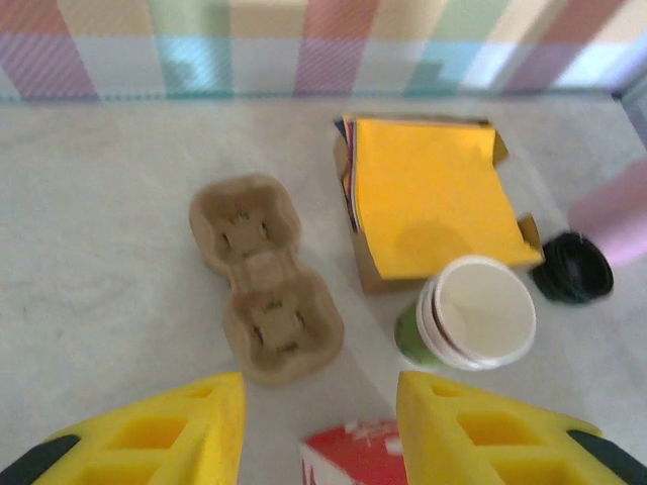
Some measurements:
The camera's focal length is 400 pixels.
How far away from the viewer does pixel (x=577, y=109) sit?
~65.6 cm
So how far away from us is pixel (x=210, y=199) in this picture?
~41.0 cm
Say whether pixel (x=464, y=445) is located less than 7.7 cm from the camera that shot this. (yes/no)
Yes
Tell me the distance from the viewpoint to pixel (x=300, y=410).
~40.2 cm
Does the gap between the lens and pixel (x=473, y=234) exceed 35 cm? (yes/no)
Yes
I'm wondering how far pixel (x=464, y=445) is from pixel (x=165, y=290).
~41.0 cm
